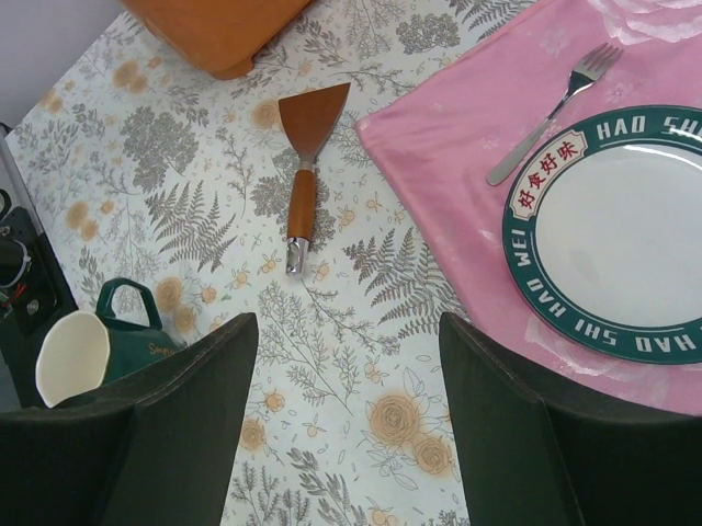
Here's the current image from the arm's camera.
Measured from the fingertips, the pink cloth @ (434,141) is 31 centimetres away.
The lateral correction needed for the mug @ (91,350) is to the left.
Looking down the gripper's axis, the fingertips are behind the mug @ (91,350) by 10 centimetres.
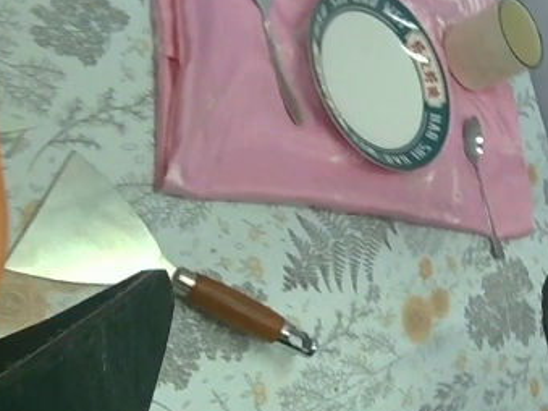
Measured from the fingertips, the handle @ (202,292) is 32 centimetres away.
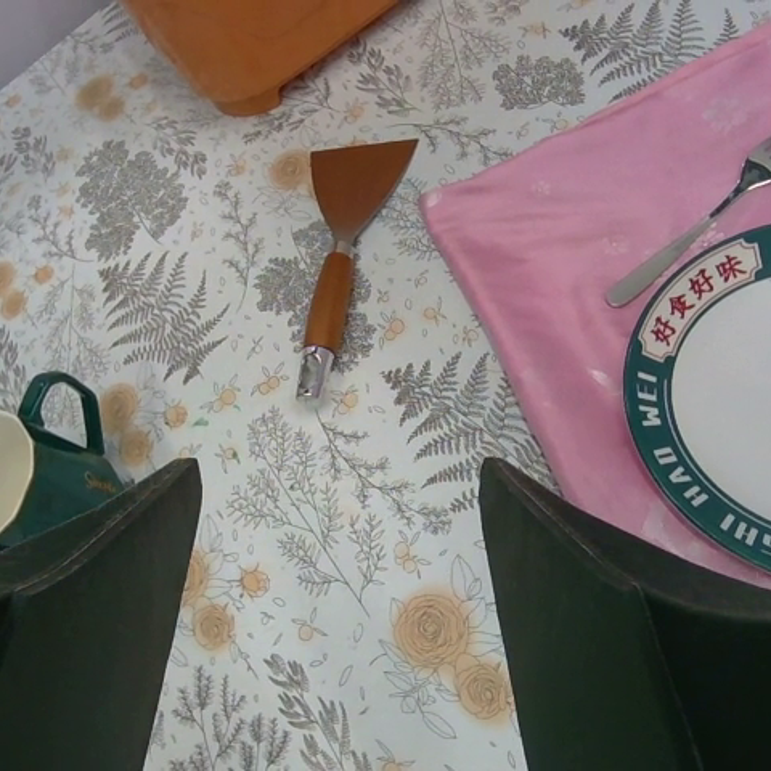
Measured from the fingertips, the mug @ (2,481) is 31 centimetres away.
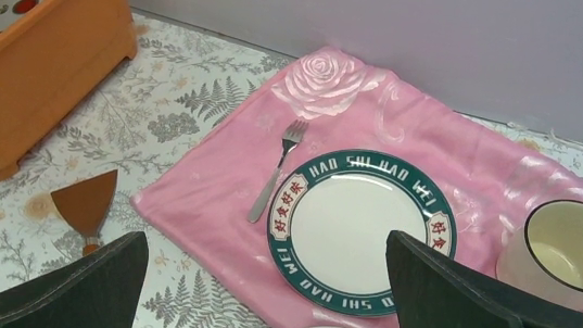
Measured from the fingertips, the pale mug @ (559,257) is 40 centimetres away.
